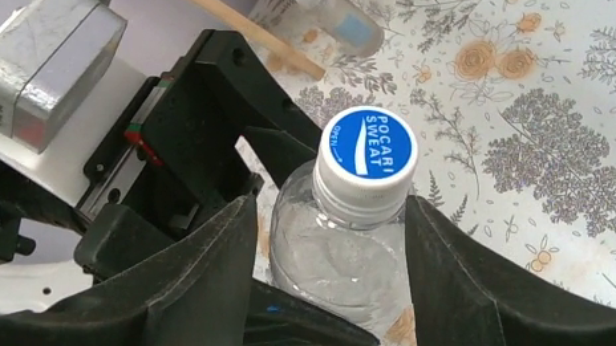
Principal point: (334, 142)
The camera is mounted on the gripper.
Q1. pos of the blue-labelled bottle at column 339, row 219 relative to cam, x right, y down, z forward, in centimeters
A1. (0.1, 2.5, 17.1)

